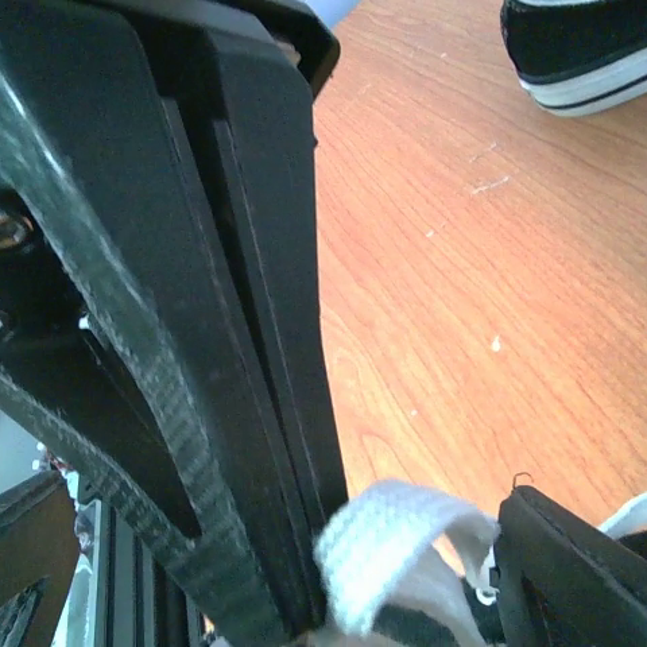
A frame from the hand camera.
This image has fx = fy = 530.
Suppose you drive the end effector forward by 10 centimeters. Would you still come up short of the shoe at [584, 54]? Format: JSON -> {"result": true}
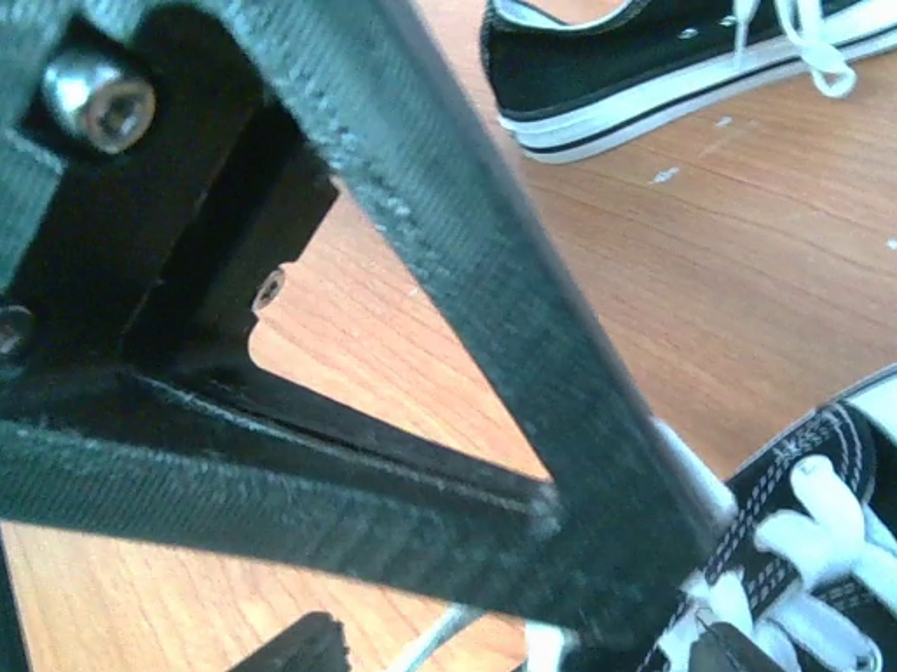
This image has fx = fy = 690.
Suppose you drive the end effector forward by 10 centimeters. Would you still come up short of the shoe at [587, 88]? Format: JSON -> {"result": true}
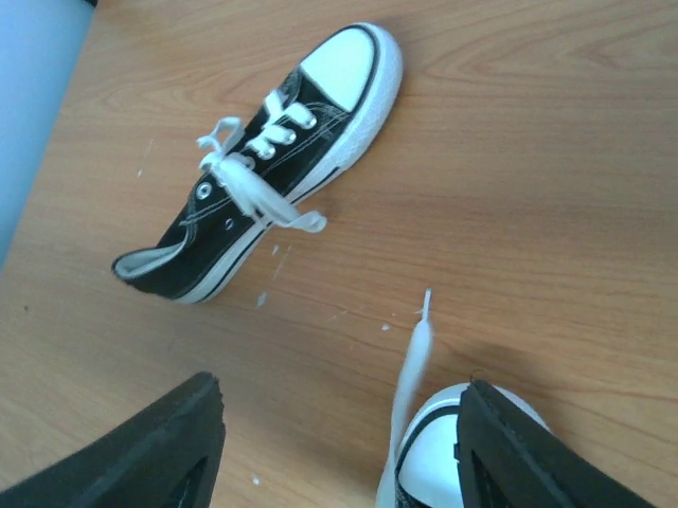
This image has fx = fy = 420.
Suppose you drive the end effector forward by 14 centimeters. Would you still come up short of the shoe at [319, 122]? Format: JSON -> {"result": true}
